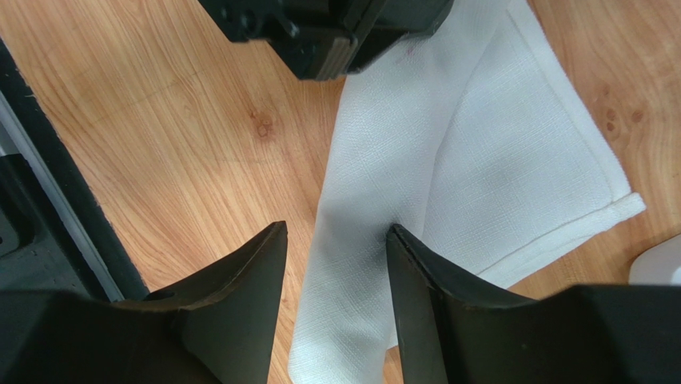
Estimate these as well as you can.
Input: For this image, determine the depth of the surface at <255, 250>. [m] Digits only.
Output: 0.11
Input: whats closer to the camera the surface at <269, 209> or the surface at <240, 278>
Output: surface at <240, 278>
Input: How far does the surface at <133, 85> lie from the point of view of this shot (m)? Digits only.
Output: 0.19
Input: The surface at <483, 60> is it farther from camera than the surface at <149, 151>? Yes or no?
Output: No.
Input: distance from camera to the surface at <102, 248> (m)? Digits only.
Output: 0.22
